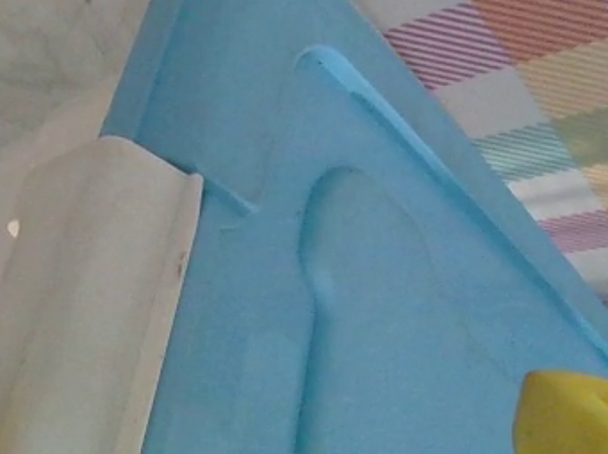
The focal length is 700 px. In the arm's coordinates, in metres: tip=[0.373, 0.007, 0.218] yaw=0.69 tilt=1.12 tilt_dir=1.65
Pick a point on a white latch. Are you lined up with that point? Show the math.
White latch: pixel (63, 324)
Going straight down, the gripper lands at: (156, 412)
Gap right in the picture: about -0.015 m
Gap up in the picture: about 0.011 m
Picture right, in the arm's axes = (cos(yaw), sin(yaw)) = (cos(0.69), sin(0.69)) = (0.771, 0.637)
Picture up, in the arm's axes = (-sin(yaw), cos(yaw)) = (-0.637, 0.771)
Move = gap right * picture right + gap up * picture up = -0.015 * (0.771, 0.637) + 0.011 * (-0.637, 0.771) = (-0.019, -0.001) m
New position = tip + move = (0.373, 0.007) + (-0.019, -0.001) = (0.354, 0.006) m
Length of the move = sqrt((-0.019)^2 + (-0.001)^2) = 0.019 m
Lined up (within 0.02 m)? 0.019 < 0.02, so yes
